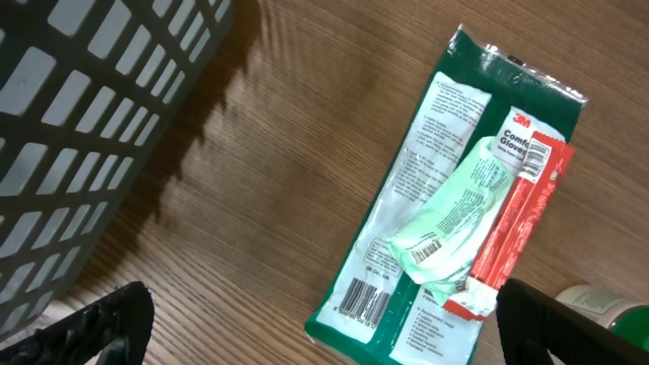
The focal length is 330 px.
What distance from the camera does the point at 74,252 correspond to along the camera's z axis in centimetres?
25.0

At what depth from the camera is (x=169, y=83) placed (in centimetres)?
24.6

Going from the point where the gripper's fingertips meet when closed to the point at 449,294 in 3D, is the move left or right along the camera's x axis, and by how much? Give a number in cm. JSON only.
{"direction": "right", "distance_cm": 9.4}

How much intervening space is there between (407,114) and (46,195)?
0.872 feet

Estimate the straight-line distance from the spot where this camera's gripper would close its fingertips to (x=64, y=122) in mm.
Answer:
163

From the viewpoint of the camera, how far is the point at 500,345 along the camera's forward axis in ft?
0.286

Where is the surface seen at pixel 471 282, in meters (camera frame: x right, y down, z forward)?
(0.106, 0.072, 0.239)

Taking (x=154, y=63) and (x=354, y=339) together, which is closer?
(x=154, y=63)

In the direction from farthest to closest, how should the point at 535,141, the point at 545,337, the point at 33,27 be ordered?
the point at 535,141 → the point at 33,27 → the point at 545,337

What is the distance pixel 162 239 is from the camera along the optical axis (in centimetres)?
28.1

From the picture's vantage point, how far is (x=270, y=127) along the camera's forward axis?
0.291 meters

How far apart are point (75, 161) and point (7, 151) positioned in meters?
0.048

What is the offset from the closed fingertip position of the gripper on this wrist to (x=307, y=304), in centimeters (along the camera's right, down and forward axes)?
(-1.5, 7.1, 18.8)

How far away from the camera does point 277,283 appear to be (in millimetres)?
283

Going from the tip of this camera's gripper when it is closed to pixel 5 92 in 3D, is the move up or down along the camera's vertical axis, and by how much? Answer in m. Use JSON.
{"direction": "up", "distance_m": 0.069}

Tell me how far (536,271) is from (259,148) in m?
0.271

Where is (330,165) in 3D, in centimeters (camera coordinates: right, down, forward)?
(0.3, -1.6, 29.1)

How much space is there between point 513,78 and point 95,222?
372mm

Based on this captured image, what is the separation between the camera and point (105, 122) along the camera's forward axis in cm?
19.8

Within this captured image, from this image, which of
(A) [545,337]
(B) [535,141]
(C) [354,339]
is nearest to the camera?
(A) [545,337]

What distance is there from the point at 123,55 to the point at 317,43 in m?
0.167

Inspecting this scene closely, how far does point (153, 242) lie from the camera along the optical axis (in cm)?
28.0

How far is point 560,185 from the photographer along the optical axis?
0.299 metres

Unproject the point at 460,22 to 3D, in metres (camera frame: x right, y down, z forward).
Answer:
(0.125, -0.150, 0.304)

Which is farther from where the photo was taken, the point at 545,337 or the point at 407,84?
the point at 407,84

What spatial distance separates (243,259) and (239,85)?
152mm

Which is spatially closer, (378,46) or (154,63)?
(154,63)
